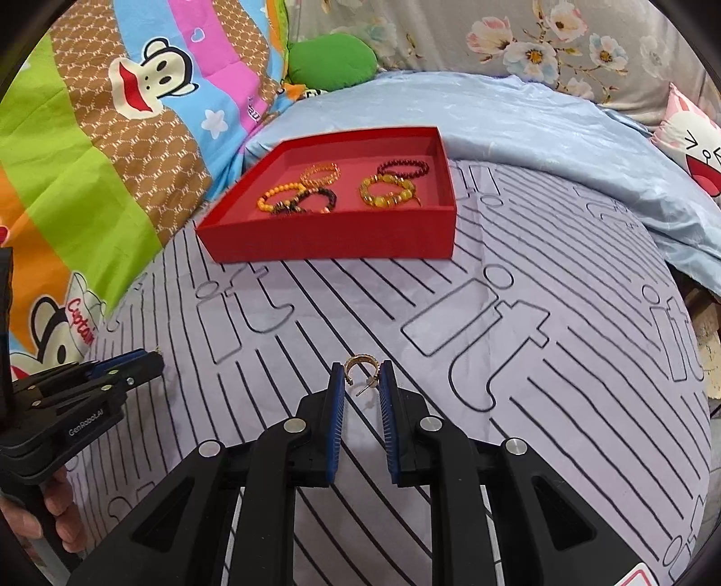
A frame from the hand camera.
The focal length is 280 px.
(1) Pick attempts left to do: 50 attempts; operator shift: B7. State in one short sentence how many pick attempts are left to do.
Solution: There are 50 attempts left to do.
(2) I need the depth offset of pixel [222, 362] relative to the grey sheet near [563, 406], please. Measure in cm. Roughly is fine.
Solution: ~6 cm
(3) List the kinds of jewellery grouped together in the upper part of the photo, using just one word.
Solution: Bracelets
(4) Note to self: check how much farther pixel [549, 207] is from the camera than pixel [393, 313]. Measure in cm. Roughly is fine.
Solution: ~6 cm
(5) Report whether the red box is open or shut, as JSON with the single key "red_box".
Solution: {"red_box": "open"}
(6) Along the viewing direction, how far away is the pale blue cover near [518, 122], in cm? Roughly is fine.
Solution: ~38 cm
(7) Tell me whether pixel [438, 331] is closer to the camera than pixel [349, 528]. Answer yes or no.
Solution: no
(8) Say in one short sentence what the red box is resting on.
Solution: The red box is on a grey sheet with dark line patterns.
